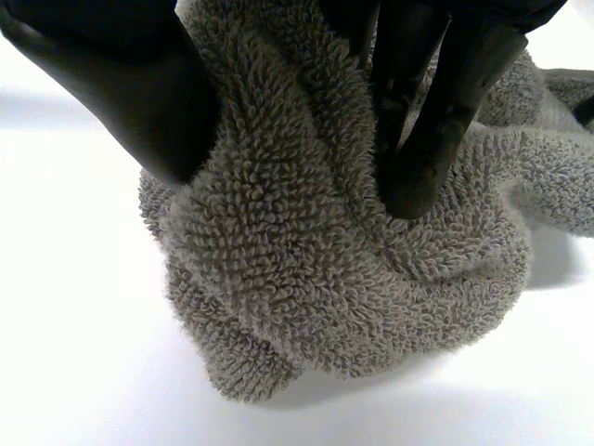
| camera range to the point at [510, 320] | 33.2 cm |
| the point at [503, 336] depth (from camera) | 32.4 cm |
| nearer the camera, the point at [379, 389] or the point at [532, 282] | the point at [379, 389] |
| distance camera to the point at [145, 259] | 32.9 cm |
| est. distance the point at [145, 259] to the point at [379, 389] | 23.0 cm |
| the point at [510, 320]–the point at [503, 336] distance | 1.9 cm |
